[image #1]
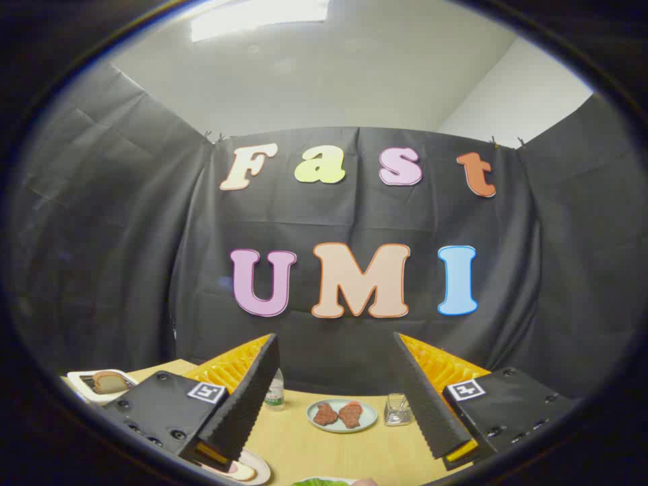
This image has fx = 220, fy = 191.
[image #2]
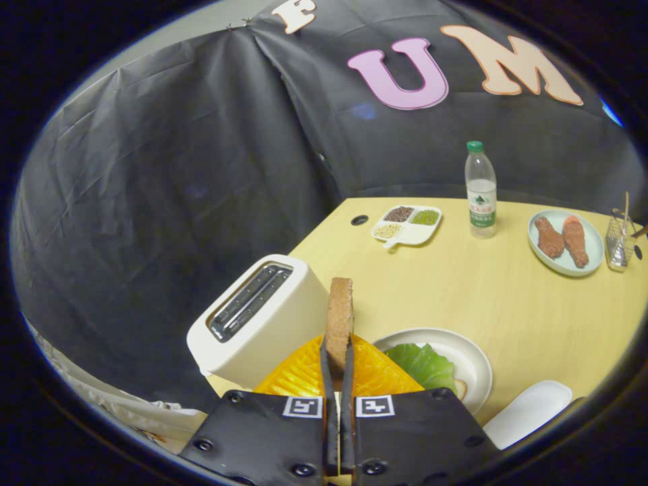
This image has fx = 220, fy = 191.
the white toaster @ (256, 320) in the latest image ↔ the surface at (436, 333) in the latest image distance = 24.0 centimeters
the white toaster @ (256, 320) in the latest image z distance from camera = 23.1 centimeters
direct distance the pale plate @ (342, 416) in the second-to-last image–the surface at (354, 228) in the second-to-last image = 76.0 centimeters
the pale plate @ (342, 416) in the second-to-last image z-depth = 43.4 centimeters
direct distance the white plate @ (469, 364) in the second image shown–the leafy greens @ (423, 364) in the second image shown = 6.8 centimeters
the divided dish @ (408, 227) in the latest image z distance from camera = 50.3 centimeters
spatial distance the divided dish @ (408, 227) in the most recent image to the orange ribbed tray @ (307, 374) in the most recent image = 48.1 centimeters
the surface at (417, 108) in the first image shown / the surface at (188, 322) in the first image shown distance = 288.7 centimeters
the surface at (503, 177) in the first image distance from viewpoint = 77.2 centimeters
